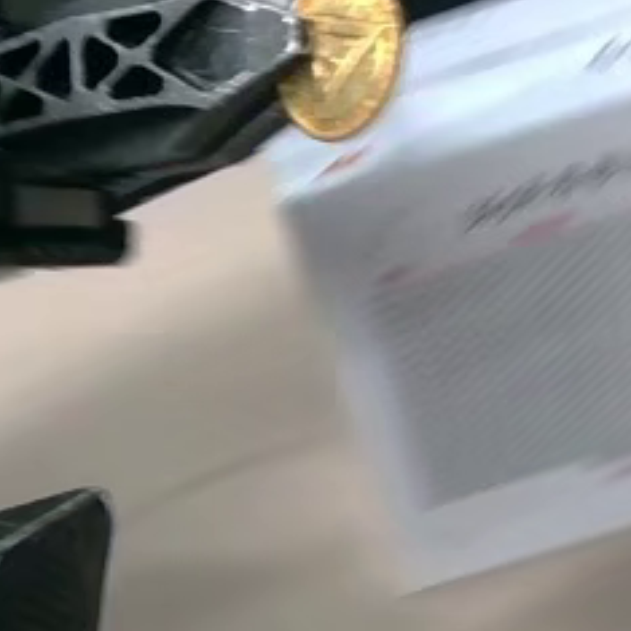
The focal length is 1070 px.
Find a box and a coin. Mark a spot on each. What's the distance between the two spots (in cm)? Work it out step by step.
Box: at (602, 272), depth ≈ 31.2 cm
Coin: at (347, 55), depth ≈ 16.0 cm
Difference in the image plane ≈ 7.8 cm
Depth difference = 31.2 - 16.0 = 15.2 cm
Total distance = sqrt(difference in the image plane^2 + depth difference^2) = sqrt(7.8^2 + 15.2^2) = 17.1 cm
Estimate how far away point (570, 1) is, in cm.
36.4
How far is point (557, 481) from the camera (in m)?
0.34
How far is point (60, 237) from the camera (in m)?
0.21
